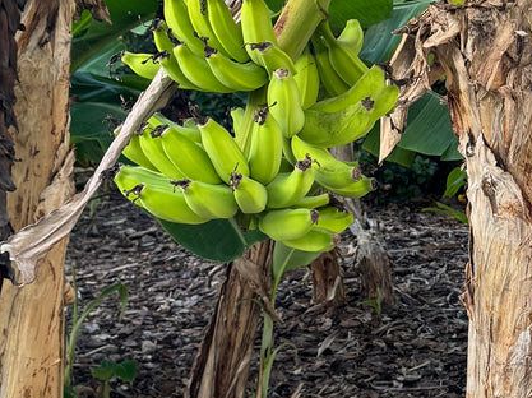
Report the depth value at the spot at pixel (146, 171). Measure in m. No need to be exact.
approximately 1.69 m
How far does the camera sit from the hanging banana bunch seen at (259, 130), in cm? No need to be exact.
approximately 164 cm
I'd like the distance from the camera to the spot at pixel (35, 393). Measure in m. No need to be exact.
approximately 2.38 m
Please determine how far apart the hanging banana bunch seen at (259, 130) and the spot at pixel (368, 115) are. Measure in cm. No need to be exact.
approximately 18 cm
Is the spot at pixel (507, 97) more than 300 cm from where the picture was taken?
no
